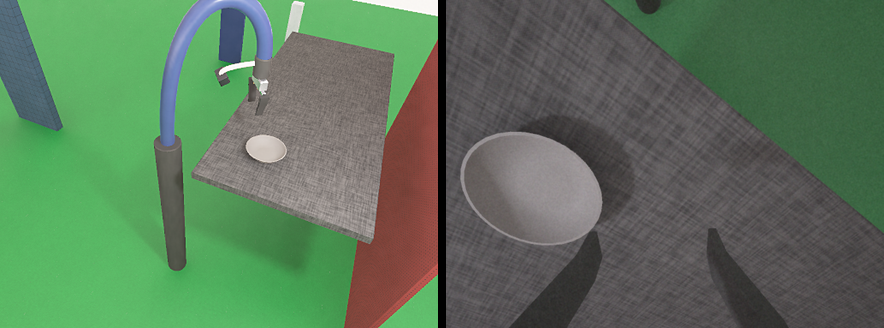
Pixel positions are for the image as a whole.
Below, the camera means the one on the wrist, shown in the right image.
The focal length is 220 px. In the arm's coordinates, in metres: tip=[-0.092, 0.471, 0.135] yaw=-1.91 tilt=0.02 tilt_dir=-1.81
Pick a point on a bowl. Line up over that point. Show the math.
Bowl: pixel (531, 188)
Where the gripper would land: (655, 170)
Offset right in the image ≈ -0.134 m
Offset up in the image ≈ -0.013 m
Image right, in the arm's axes = (cos(yaw), sin(yaw)) = (cos(-1.91), sin(-1.91)) = (-0.333, -0.943)
Image up, in the arm's axes = (-sin(yaw), cos(yaw)) = (0.943, -0.333)
Move = offset right × image right + offset up × image up = -0.134 × (-0.333, -0.943) + (-0.013) × (0.943, -0.333) = (0.032, 0.131) m
Target = tip + move = (-0.092, 0.471) + (0.032, 0.131) = (-0.060, 0.602) m
Length of the move = √(0.032² + 0.131²) = 0.135 m
Lined up before the move (within 0.02 m)? 0.135 ≥ 0.02, so no
